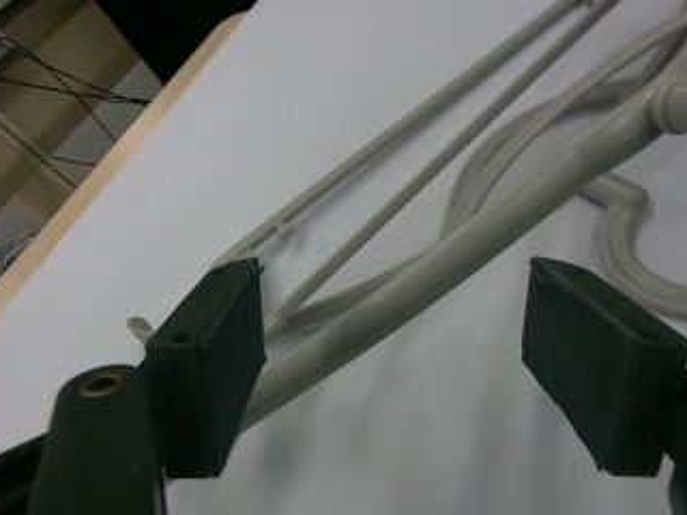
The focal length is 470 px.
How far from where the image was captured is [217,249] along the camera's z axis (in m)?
0.284

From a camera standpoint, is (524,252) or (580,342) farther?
(524,252)

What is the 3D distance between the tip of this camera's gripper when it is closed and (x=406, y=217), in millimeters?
129

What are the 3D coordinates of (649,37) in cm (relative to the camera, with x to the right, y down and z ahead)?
(15.1, -10.8, 22.2)

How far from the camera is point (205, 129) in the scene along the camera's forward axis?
0.388m

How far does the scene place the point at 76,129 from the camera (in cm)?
147.9

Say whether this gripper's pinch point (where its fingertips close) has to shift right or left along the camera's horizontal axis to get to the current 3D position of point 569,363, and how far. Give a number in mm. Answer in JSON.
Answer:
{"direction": "right", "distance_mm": 28}

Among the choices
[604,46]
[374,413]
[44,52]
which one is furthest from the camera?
[44,52]

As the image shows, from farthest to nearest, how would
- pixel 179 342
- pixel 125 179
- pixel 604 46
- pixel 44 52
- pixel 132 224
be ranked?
pixel 44 52 > pixel 125 179 > pixel 132 224 > pixel 604 46 > pixel 179 342

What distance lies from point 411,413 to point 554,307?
0.101 meters

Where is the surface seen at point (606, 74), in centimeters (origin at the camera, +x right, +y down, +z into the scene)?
(12.8, -8.9, 22.1)

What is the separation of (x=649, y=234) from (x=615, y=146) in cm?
10.2

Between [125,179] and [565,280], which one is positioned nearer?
[565,280]

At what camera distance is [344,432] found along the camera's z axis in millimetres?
182

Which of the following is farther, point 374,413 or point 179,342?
point 374,413

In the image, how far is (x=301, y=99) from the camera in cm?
35.2

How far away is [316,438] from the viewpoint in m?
0.185

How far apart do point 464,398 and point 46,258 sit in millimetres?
344

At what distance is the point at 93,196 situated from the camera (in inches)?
17.35

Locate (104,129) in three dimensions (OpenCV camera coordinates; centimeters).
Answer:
(-79.0, -42.3, 154.9)

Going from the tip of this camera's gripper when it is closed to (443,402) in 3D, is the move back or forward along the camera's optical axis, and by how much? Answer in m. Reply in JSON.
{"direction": "forward", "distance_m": 0.061}

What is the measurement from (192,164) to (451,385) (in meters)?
0.273

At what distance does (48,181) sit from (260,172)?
1.455 m

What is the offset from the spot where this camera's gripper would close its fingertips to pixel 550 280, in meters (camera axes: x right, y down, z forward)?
(0.027, -0.002, -0.021)

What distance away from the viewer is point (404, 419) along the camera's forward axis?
0.575ft

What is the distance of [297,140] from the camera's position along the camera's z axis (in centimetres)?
32.0

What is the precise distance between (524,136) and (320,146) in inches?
5.14
